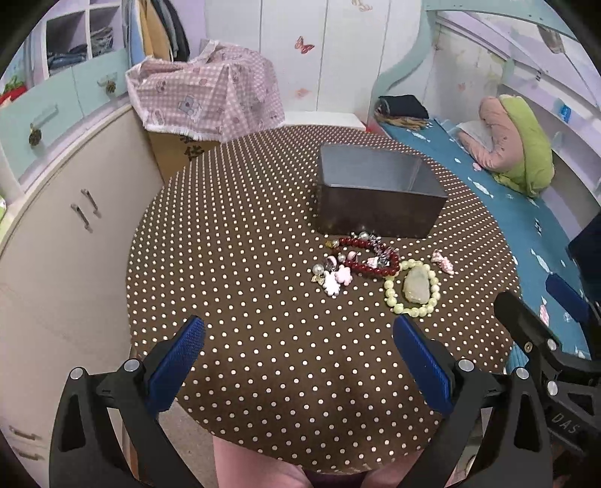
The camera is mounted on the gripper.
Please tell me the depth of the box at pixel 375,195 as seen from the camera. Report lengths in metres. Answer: 0.22 m, roughly.
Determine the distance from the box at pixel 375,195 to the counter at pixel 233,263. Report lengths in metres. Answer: Somewhere around 0.16 m.
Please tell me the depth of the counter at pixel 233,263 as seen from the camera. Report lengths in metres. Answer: Maybe 0.24 m.
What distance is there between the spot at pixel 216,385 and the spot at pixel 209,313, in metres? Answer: Close to 0.07 m.
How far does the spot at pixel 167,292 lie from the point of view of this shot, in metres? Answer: Depth: 0.21 m.
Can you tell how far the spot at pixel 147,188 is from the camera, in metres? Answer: 0.88 m.
